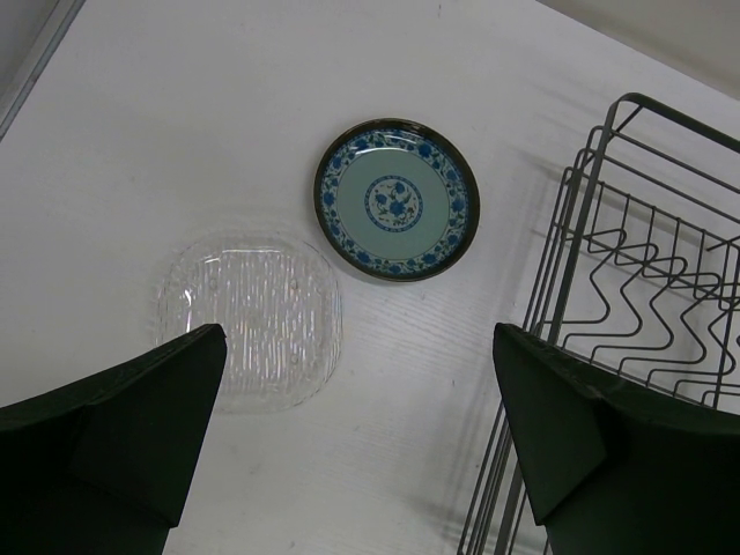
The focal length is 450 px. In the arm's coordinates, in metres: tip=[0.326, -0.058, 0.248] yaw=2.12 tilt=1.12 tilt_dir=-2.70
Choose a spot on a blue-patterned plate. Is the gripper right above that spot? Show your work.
Blue-patterned plate: at (397, 202)
Going straight down, the gripper lands at: (307, 364)
Offset right in the image: about 0.076 m
Offset up in the image: about 0.143 m
Image right, in the arm's axes = (cos(yaw), sin(yaw)) = (cos(2.12), sin(2.12)) = (-0.522, 0.853)
Image up, in the arm's axes = (-sin(yaw), cos(yaw)) = (-0.853, -0.522)
Move = offset right * image right + offset up * image up = 0.076 * (-0.522, 0.853) + 0.143 * (-0.853, -0.522) = (-0.162, -0.010) m
Target = tip + move = (0.326, -0.058) + (-0.162, -0.010) = (0.164, -0.068) m
Length of the move = sqrt((-0.162)^2 + (-0.010)^2) = 0.162 m
Lined up (within 0.02 m)? 0.162 >= 0.02, so no
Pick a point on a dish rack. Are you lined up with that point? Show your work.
Dish rack: at (636, 291)
Going straight down, the gripper lands at: (307, 364)
Offset right in the image: about 0.323 m
Offset up in the image: about 0.071 m
Image right, in the arm's axes = (cos(yaw), sin(yaw)) = (cos(2.12), sin(2.12)) = (-0.522, 0.853)
Image up, in the arm's axes = (-sin(yaw), cos(yaw)) = (-0.853, -0.522)
Move = offset right * image right + offset up * image up = 0.323 * (-0.522, 0.853) + 0.071 * (-0.853, -0.522) = (-0.229, 0.238) m
Target = tip + move = (0.326, -0.058) + (-0.229, 0.238) = (0.097, 0.180) m
Length of the move = sqrt((-0.229)^2 + 0.238^2) = 0.330 m
Lined up (within 0.02 m)? 0.330 >= 0.02, so no
